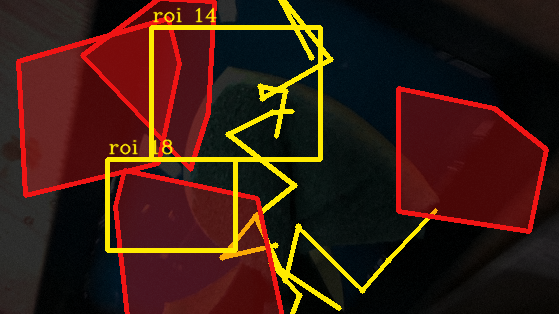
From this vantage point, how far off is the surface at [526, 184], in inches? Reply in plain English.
Maybe 5.9 inches.
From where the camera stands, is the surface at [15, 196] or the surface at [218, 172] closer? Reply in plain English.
The surface at [218, 172] is nearer.
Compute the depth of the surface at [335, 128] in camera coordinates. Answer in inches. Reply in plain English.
Its depth is about 2.6 inches.
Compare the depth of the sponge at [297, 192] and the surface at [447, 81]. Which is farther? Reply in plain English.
The surface at [447, 81] is the farther one.
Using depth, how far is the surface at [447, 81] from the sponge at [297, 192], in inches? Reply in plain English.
Best guess: 4.5 inches.
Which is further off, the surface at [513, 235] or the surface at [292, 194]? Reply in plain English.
the surface at [513, 235]
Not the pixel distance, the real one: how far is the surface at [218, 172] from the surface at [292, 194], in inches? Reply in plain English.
Looks like 0.8 inches.
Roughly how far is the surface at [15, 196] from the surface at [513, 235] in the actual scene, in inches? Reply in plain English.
Estimated: 12.8 inches.
